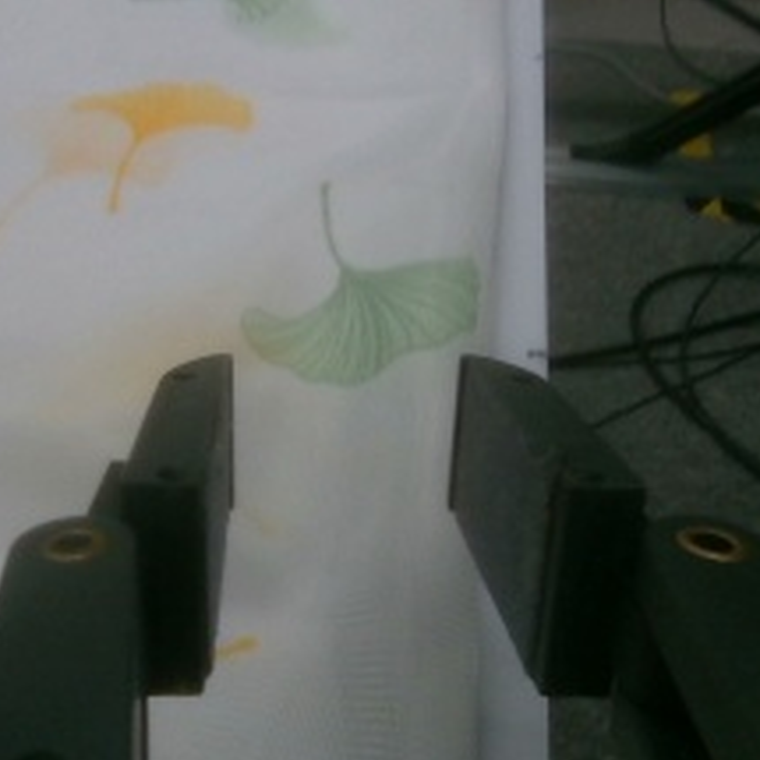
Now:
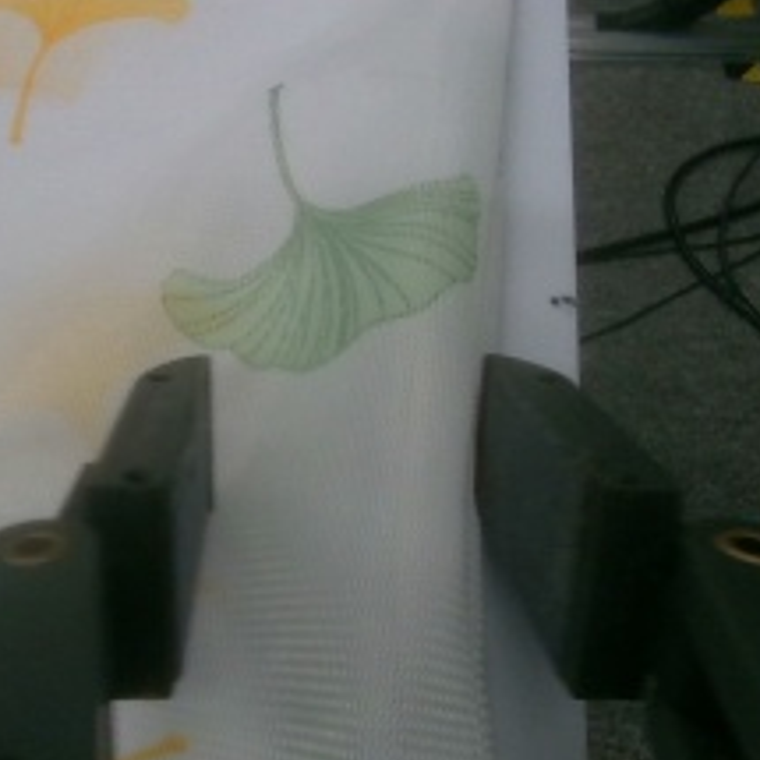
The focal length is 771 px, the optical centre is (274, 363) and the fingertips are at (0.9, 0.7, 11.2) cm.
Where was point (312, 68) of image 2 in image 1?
[351, 172]
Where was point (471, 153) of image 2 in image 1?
[472, 241]
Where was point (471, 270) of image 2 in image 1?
[473, 324]
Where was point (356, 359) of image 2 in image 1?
[389, 370]
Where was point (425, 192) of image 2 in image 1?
[438, 265]
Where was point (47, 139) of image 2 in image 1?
[139, 211]
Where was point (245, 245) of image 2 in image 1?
[302, 294]
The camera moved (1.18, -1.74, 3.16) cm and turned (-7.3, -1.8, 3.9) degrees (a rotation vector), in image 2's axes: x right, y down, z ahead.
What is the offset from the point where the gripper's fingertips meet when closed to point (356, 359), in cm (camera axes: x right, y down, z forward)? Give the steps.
In image 1: (389, 370)
Lens distortion: small
Corrected for the turn = (389, 370) rotated by (7.3, 1.8, -3.9) degrees = (412, 262)
Disparity in y = 262 - 359 = -97 px
Pixels from centre = 262 - 363 = -101 px
Depth = (focal length × move down - pixels from centre × move ahead) / disparity = (771 × (-1.74) - (-101) × 3.16) / (-97) = (-1341.54 - (-319.16)) / (-97) = -1022.38 / (-97) = 10.5 cm
Right of the camera = (x - centre x) × depth / focal length = (356 - 274) × 10.5 / 771 = 1.1 cm
Down from the camera = (y - centre y) × depth / focal length = (359 - 363) × 10.5 / 771 = -0.1 cm
Offset = (right, down, depth) - fingertips = (1.1, -0.1, 10.5) - (0.9, 0.7, 11.2) = (0.2, -0.8, -0.7) cm
Would the fingertips close on that exact spot? yes
